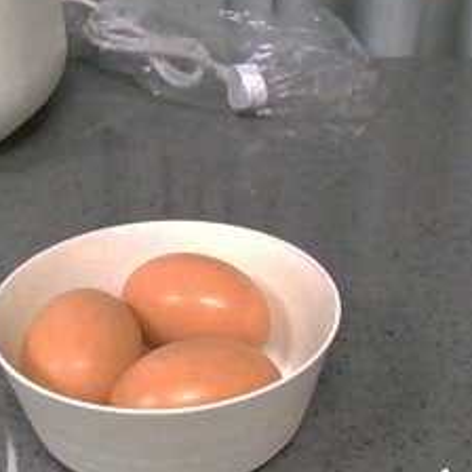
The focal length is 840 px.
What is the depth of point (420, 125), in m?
0.570
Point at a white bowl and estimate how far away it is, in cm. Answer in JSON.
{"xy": [190, 447], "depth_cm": 24.8}
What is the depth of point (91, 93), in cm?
63.7
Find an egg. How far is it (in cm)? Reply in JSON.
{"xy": [197, 369], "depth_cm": 25.6}
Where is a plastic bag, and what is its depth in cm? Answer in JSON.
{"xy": [171, 36], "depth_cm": 63.2}
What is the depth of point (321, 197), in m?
0.469
